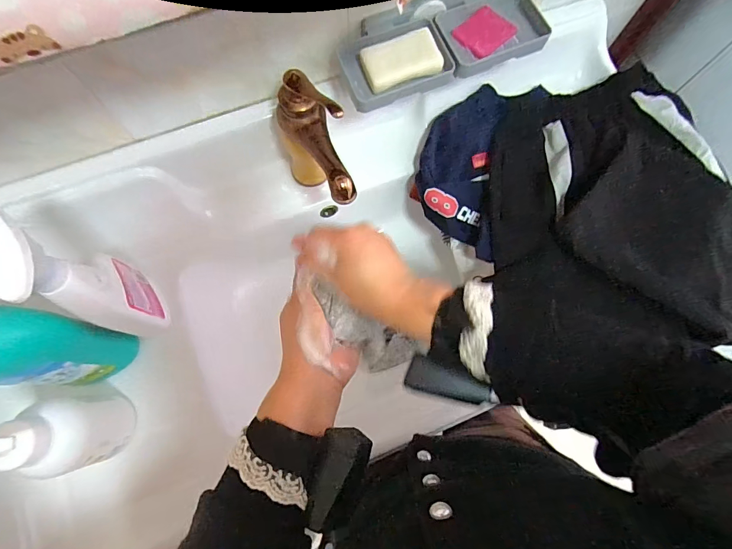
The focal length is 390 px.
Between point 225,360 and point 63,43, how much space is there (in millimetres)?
438

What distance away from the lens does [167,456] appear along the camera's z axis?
0.52 meters

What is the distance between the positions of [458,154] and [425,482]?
1.577ft

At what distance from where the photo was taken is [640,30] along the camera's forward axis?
2.359 ft

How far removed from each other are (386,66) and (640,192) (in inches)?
14.97

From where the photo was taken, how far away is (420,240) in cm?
72.5

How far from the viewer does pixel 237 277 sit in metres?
0.60

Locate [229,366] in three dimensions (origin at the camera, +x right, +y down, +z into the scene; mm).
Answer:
(-207, 141, 582)

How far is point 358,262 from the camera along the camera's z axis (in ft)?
1.11

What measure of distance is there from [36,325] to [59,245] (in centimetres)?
18.2

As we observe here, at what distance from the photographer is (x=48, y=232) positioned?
516 mm

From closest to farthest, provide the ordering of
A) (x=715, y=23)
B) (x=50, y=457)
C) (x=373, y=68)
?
(x=50, y=457) → (x=373, y=68) → (x=715, y=23)

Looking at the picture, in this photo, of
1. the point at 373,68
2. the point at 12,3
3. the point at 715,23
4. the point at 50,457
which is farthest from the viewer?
the point at 715,23

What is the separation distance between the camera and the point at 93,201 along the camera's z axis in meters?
0.52

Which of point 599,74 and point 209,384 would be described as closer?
point 209,384

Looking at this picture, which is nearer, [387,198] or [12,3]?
[12,3]

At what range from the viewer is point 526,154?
1.940ft

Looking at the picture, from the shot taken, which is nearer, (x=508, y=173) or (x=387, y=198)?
(x=508, y=173)

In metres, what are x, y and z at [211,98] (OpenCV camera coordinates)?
(-0.200, -0.227, 0.502)

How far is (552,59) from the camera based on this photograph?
669 millimetres

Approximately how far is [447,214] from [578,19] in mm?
389

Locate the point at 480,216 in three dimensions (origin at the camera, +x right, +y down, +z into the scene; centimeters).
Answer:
(17.7, -8.9, 60.1)

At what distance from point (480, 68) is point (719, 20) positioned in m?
0.46
